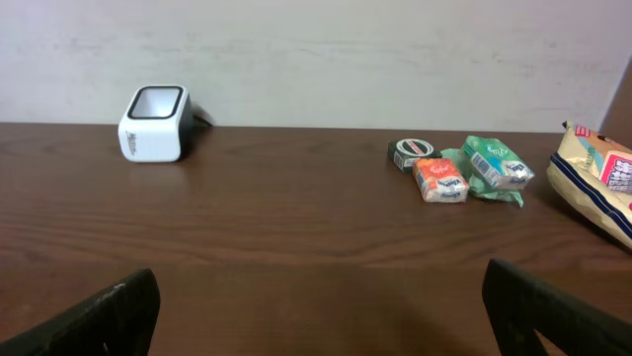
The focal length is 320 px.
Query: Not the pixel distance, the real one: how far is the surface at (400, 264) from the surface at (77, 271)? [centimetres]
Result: 32.1 centimetres
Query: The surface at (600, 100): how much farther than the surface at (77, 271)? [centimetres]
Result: 28.7 centimetres
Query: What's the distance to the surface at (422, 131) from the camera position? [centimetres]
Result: 62.2 centimetres
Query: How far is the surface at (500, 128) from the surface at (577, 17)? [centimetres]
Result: 20.8 centimetres
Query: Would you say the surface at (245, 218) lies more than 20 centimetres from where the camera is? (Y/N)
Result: Y
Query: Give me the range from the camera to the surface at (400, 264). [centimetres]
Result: 32.6 centimetres
